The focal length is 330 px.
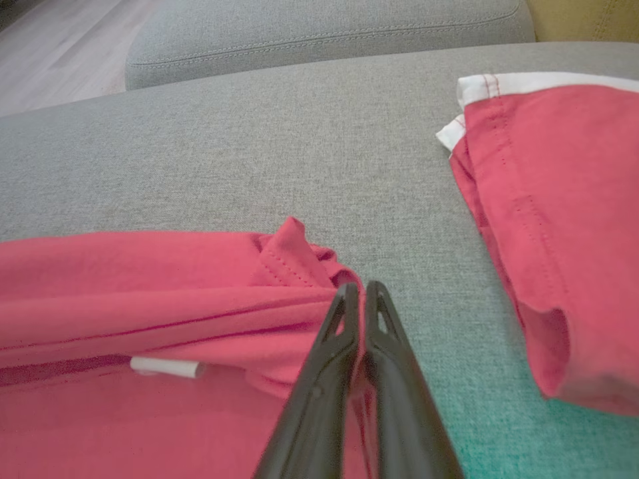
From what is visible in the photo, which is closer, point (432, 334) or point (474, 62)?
point (432, 334)

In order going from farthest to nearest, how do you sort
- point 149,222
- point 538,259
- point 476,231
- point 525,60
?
point 525,60 > point 149,222 > point 476,231 > point 538,259

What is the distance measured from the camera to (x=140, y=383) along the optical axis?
0.386ft

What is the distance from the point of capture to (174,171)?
0.20 meters

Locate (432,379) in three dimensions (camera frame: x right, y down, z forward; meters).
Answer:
(0.040, 0.049, 0.108)

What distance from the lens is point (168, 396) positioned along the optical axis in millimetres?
114

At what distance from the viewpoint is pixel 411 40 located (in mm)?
380

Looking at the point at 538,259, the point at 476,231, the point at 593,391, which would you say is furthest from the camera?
the point at 476,231

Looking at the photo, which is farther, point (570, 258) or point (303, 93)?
point (303, 93)

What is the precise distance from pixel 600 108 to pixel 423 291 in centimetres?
10.7

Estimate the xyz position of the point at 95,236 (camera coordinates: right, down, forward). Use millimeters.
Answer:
(-91, -1, 143)

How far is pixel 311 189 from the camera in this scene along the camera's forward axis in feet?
0.57

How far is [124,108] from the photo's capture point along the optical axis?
28.1 centimetres

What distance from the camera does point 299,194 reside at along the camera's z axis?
17.2cm

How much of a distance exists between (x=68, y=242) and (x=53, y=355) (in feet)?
0.16

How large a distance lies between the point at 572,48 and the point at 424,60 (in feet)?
0.41

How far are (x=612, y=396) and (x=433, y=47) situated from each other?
40.5cm

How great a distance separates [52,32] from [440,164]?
7.882ft

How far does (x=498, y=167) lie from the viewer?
137 mm

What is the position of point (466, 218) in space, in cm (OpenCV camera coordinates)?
(6.8, -1.0, 14.6)

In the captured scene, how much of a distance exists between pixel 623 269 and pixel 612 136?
6.1 cm

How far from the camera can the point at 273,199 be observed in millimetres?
173
